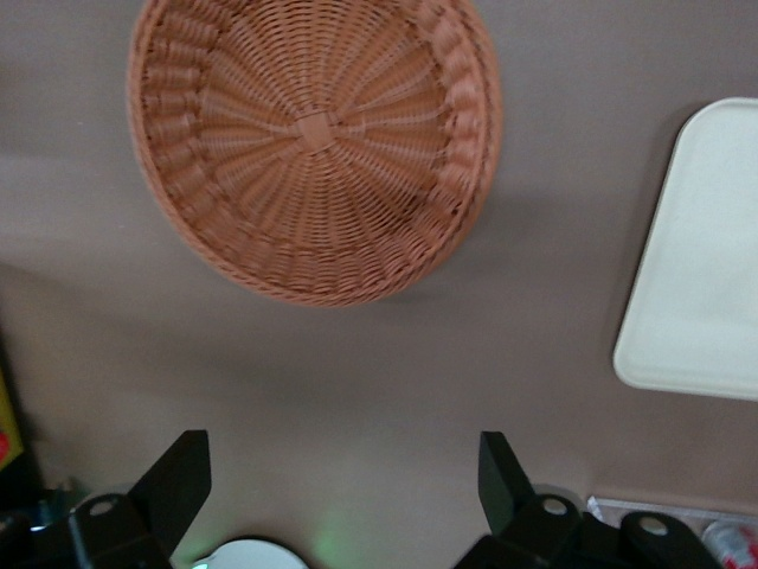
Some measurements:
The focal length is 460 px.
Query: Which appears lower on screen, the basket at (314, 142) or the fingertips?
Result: the fingertips
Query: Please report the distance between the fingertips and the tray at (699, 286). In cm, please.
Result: 40.2 centimeters
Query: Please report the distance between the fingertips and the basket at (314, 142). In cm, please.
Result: 30.6 centimeters
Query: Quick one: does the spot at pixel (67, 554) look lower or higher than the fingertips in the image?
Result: lower
